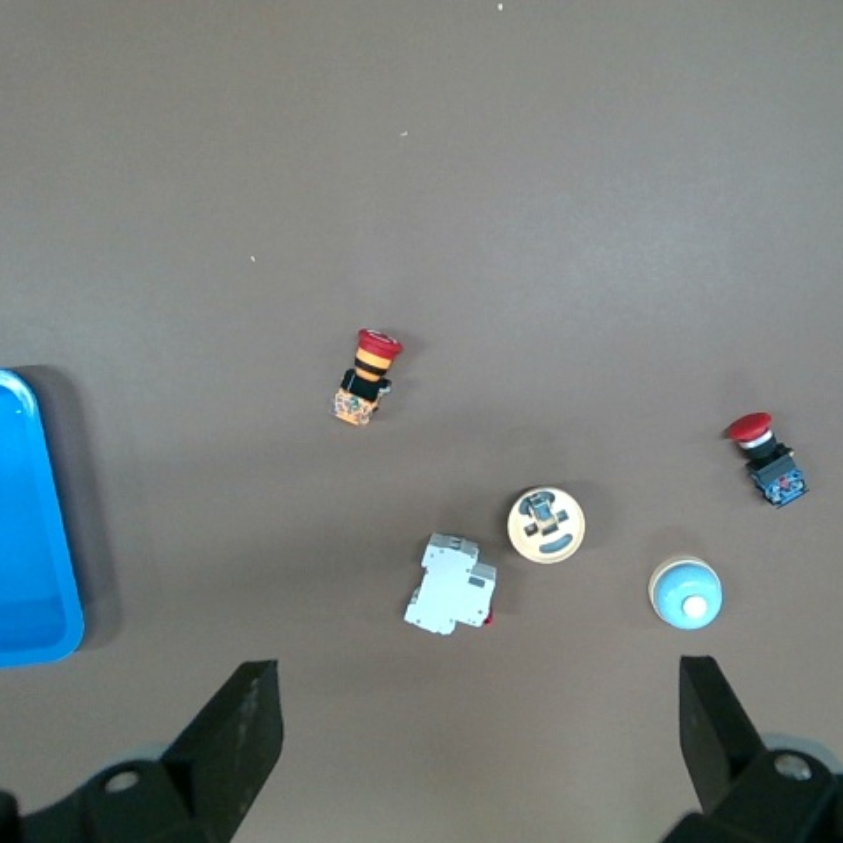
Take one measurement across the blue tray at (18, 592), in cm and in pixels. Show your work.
True size ≈ 25.3 cm
Edge pixels: (21, 380), (21, 664)
Size in pixels = 664 - 380 = 284 px
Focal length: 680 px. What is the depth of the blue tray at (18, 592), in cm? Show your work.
Depth = focal length × true size / size in pixels = 680 × 25.3 / 284 = 60.6 cm
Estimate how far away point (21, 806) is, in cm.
65.4
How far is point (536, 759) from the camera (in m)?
0.651
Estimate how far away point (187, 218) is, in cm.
57.5
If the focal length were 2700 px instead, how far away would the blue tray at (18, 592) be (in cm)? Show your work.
Depth = focal length × true size / size in pixels = 2700 × 25.3 / 284 = 240.5 cm
